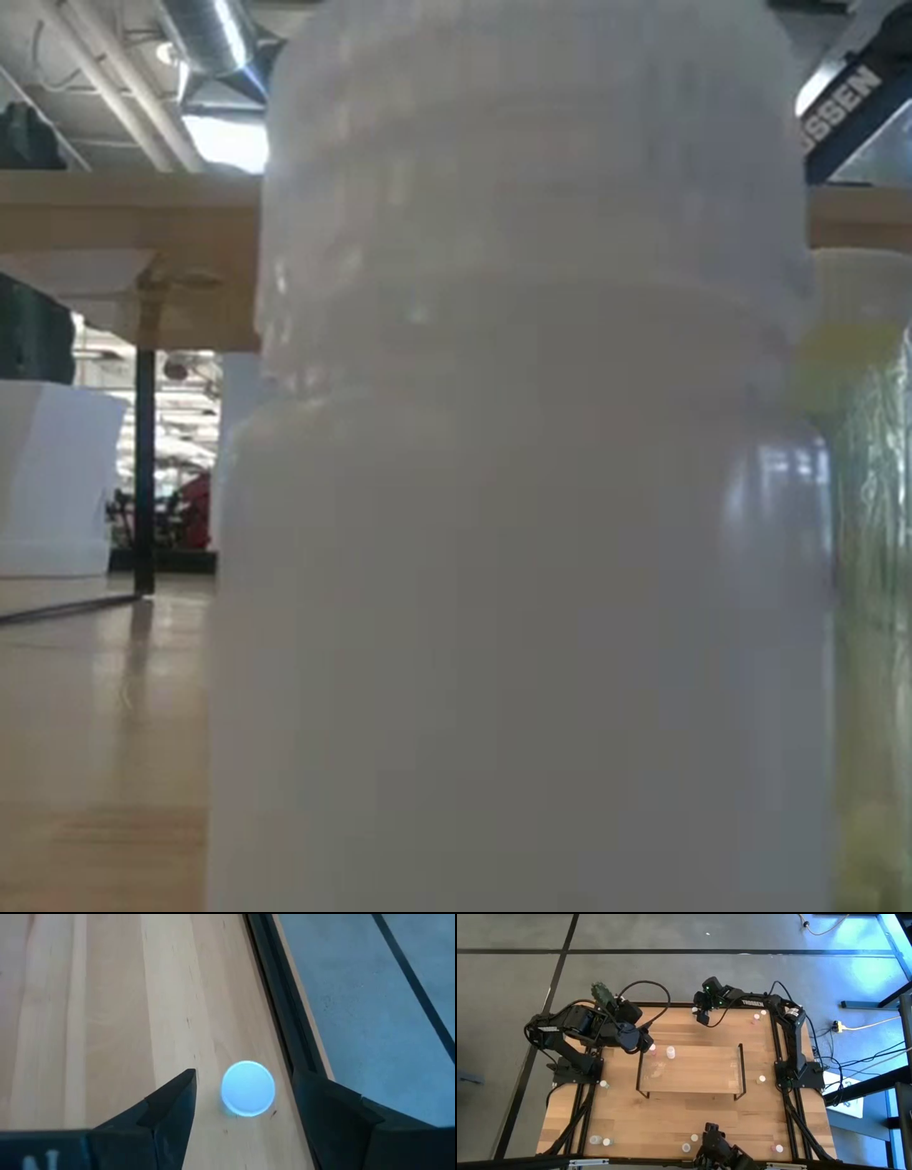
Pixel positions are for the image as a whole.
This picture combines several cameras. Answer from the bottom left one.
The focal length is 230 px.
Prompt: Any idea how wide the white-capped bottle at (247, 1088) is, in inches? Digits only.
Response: 1.1

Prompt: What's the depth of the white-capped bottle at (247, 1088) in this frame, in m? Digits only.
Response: 0.110

